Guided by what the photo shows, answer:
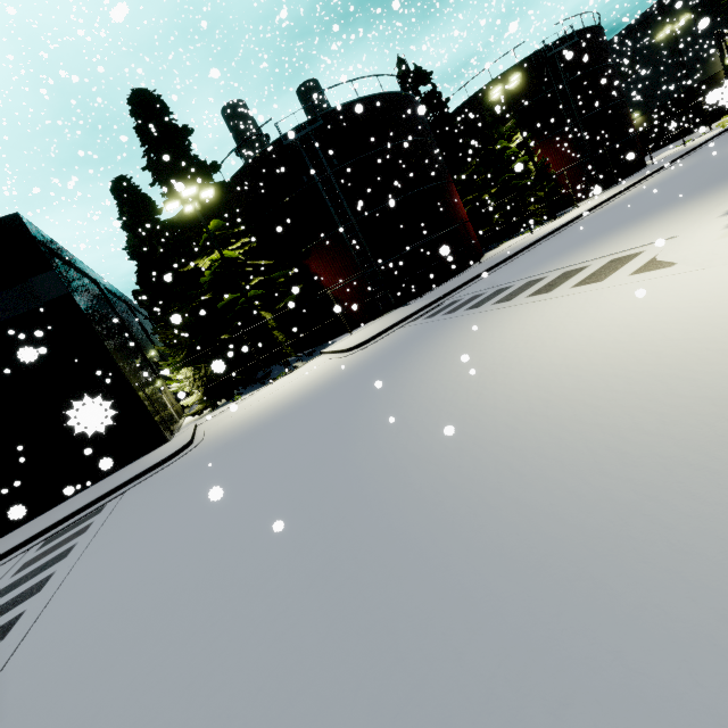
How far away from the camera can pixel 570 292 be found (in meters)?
8.72

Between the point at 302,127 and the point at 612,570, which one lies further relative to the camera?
the point at 302,127

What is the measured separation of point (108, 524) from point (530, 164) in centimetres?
3354

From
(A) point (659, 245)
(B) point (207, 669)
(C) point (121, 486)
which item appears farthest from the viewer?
(C) point (121, 486)

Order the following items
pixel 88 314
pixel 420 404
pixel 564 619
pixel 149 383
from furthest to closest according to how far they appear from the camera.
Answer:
pixel 149 383 > pixel 88 314 > pixel 420 404 > pixel 564 619

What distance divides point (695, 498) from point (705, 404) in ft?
4.10

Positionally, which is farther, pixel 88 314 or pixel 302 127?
pixel 302 127

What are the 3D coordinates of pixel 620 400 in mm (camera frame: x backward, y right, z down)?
(-3979, 2804, 404)

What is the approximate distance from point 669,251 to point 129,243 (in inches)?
952

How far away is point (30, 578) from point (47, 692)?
6.24m

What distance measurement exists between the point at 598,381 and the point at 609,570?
8.99 feet

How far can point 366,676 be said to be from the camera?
254 cm

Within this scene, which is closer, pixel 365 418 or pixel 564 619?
pixel 564 619

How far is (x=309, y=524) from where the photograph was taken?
470 centimetres

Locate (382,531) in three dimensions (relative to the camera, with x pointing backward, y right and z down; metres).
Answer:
(-3.88, 0.20, 1.79)

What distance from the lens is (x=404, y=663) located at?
97.9 inches

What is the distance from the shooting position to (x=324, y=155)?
21797mm

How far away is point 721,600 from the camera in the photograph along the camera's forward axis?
78.2 inches

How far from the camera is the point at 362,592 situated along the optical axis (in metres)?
3.25

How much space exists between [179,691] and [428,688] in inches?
95.3

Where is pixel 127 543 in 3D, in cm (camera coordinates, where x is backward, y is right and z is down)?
(-748, -485, 368)

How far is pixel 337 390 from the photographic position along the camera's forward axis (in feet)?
36.1

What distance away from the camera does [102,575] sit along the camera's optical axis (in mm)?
6562
